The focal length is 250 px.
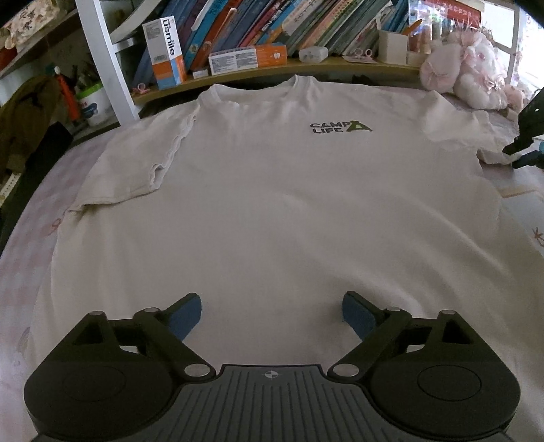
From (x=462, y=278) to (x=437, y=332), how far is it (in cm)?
11.9

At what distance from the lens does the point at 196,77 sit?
40.1 cm

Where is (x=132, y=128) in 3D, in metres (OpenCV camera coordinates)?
(-0.245, -0.187, 0.370)

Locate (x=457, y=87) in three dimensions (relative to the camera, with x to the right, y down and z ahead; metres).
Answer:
(0.376, -0.301, 0.348)

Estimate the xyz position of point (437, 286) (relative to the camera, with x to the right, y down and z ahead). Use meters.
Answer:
(0.118, 0.037, 0.153)

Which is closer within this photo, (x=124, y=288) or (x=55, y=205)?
(x=124, y=288)

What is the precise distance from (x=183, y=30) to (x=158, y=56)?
9.1 cm

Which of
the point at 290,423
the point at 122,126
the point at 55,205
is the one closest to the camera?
the point at 290,423

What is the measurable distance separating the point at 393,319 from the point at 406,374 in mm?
36

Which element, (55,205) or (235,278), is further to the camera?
(55,205)

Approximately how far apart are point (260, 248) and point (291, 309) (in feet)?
0.178

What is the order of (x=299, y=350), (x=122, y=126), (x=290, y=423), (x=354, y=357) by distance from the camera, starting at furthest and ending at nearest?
(x=122, y=126), (x=299, y=350), (x=354, y=357), (x=290, y=423)

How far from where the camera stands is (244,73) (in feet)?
1.309

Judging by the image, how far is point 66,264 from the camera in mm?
198

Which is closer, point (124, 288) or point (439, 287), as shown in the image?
point (439, 287)

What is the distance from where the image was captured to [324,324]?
150mm

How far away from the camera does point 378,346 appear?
0.228 ft

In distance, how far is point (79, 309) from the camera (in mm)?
169

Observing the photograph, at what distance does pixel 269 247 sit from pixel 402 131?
0.242 m

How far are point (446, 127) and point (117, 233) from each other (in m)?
0.457

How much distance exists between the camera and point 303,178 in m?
0.236

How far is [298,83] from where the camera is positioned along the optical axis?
1.254ft

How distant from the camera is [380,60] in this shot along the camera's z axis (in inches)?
16.15
